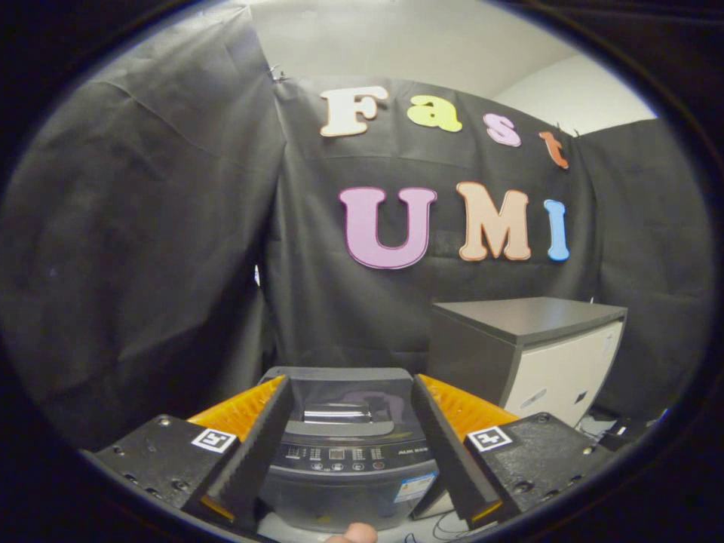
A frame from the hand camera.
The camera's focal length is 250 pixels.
If I'm looking through this camera, how far away is the boxy cabinet? In cm, please. Answer: 24.9 cm
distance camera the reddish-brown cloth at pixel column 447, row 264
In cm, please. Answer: no reddish-brown cloth in this image
distance from camera to the small dark-grey top-loading washing machine? In cm, please. Answer: 32.0 cm
